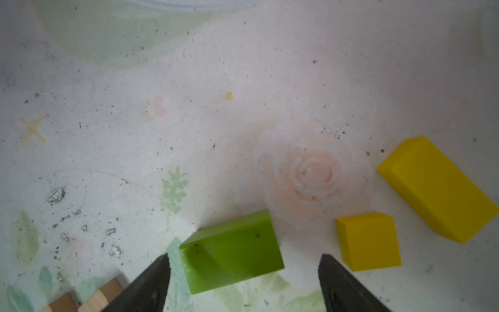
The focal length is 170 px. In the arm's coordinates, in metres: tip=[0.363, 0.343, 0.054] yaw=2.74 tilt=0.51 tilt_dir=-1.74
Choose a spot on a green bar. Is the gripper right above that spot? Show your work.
Green bar: pixel (232, 251)
Spot straight below the gripper: (245, 254)
Gap right in the picture ≈ -0.008 m
Gap up in the picture ≈ 0.002 m
Picture right, in the arm's axes = (cos(yaw), sin(yaw)) = (cos(2.74), sin(2.74)) = (-0.920, 0.391)
Picture up, in the arm's axes = (-sin(yaw), cos(yaw)) = (-0.391, -0.920)
Move = gap right × picture right + gap up × picture up = -0.008 × (-0.920, 0.391) + 0.002 × (-0.391, -0.920) = (0.007, -0.005) m
Goal = tip + move = (0.363, 0.343) + (0.007, -0.005) = (0.370, 0.338) m
Length of the move = √(0.007² + (-0.005)²) = 0.009 m
Lined up (within 0.02 m)? 0.009 < 0.02, so yes
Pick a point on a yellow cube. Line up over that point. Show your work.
Yellow cube: pixel (368, 242)
Spot straight below the gripper: (245, 254)
Gap right in the picture ≈ 0.077 m
Gap up in the picture ≈ 0.006 m
Picture right, in the arm's axes = (cos(yaw), sin(yaw)) = (cos(2.74), sin(2.74)) = (-0.920, 0.391)
Picture up, in the arm's axes = (-sin(yaw), cos(yaw)) = (-0.391, -0.920)
Move = gap right × picture right + gap up × picture up = 0.077 × (-0.920, 0.391) + 0.006 × (-0.391, -0.920) = (-0.073, 0.025) m
Goal = tip + move = (0.363, 0.343) + (-0.073, 0.025) = (0.290, 0.368) m
Length of the move = √((-0.073)² + 0.025²) = 0.077 m
Lined up before the move (within 0.02 m)? 0.077 ≥ 0.02, so no
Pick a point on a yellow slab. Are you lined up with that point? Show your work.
Yellow slab: pixel (437, 189)
Spot straight below the gripper: (245, 254)
Gap right in the picture ≈ 0.118 m
Gap up in the picture ≈ 0.038 m
Picture right, in the arm's axes = (cos(yaw), sin(yaw)) = (cos(2.74), sin(2.74)) = (-0.920, 0.391)
Picture up, in the arm's axes = (-sin(yaw), cos(yaw)) = (-0.391, -0.920)
Move = gap right × picture right + gap up × picture up = 0.118 × (-0.920, 0.391) + 0.038 × (-0.391, -0.920) = (-0.123, 0.011) m
Goal = tip + move = (0.363, 0.343) + (-0.123, 0.011) = (0.240, 0.354) m
Length of the move = √((-0.123)² + 0.011²) = 0.123 m
Lined up (within 0.02 m)? 0.123 ≥ 0.02, so no
